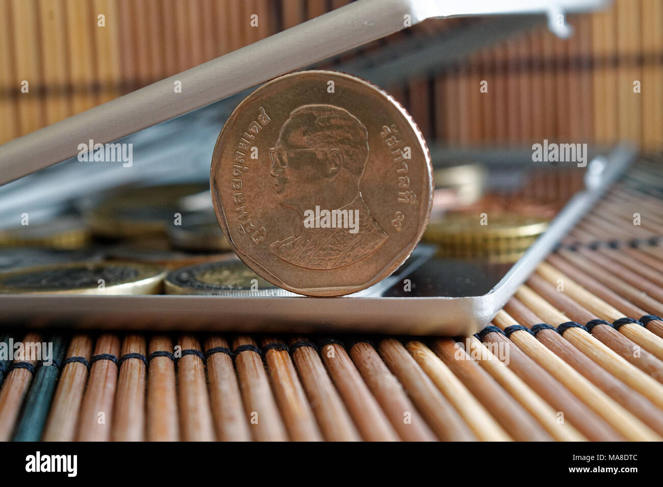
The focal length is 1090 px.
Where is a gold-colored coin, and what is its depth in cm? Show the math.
Pixel: (322, 182)
Endpoints: (264, 85), (379, 279)
Apparent size = sqrt((379 - 264)**2 + (279 - 85)**2) = 226 px
Actual size ~ 2.4 cm
Distance from the camera = focal length * actual size / apparent size = 1090 * 2.4 / 226 = 11.6 cm
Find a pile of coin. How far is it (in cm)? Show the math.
Pixel: (490, 229)
Endpoints: (425, 240), (552, 217)
Apparent size = sqrt((552 - 425)**2 + (240 - 217)**2) = 129 px
Actual size ~ 1.9 cm
Distance from the camera = focal length * actual size / apparent size = 1090 * 1.9 / 129 = 16.1 cm
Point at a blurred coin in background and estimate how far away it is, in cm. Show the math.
Pixel: (221, 281)
Endpoints: (166, 277), (295, 294)
Apparent size = sqrt((295 - 166)**2 + (294 - 277)**2) = 130 px
Actual size ~ 1.5 cm
Distance from the camera = focal length * actual size / apparent size = 1090 * 1.5 / 130 = 12.6 cm
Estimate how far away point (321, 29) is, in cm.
11.3
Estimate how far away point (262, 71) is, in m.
0.11
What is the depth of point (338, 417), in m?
0.10
